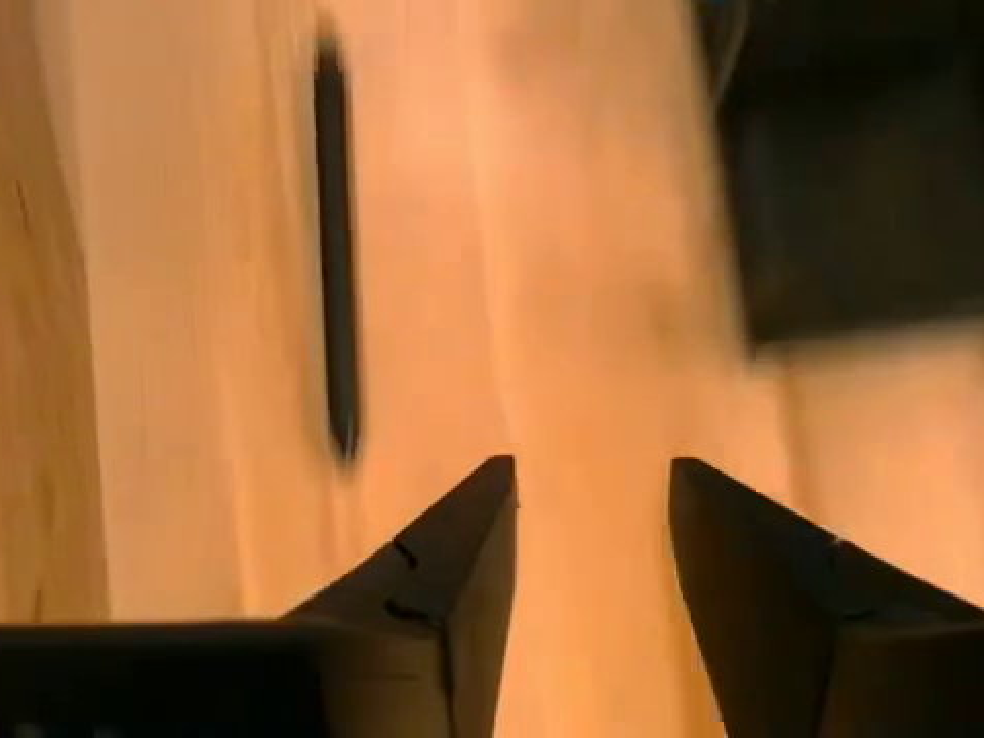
> One statement says the black pen at (337, 244) is right of the image centre; another says it is left. Which should be accepted, the second or the first?
the second
> With x growing to the right, is centre_x minus the organizer at (896, 185)'s x less than zero?
yes
